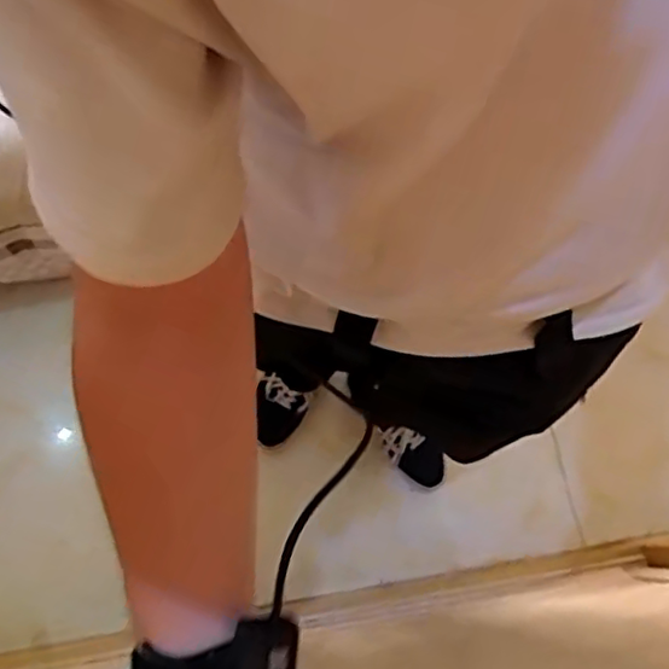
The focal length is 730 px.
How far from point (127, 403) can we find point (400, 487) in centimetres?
108.4

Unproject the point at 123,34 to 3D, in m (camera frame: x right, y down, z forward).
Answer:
(-0.077, -0.108, 0.248)

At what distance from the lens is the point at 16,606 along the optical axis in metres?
1.270

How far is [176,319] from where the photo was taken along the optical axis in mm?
366

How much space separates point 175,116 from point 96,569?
1.228 meters

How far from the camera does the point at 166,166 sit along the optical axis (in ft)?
0.948

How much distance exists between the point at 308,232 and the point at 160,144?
0.163 metres

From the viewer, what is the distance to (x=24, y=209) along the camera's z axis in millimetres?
1114

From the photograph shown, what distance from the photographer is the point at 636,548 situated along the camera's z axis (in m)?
1.415

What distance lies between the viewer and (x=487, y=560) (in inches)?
56.21

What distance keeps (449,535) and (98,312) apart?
3.955 feet

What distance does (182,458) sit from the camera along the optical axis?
0.380m

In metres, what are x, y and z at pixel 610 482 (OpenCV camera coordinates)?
(0.509, 0.273, 1.470)

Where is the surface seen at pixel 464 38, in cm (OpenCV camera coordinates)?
(4.4, -10.5, 25.8)

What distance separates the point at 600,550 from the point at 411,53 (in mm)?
1325

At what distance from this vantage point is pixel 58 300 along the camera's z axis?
135.5cm

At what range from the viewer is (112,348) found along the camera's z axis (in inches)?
13.98
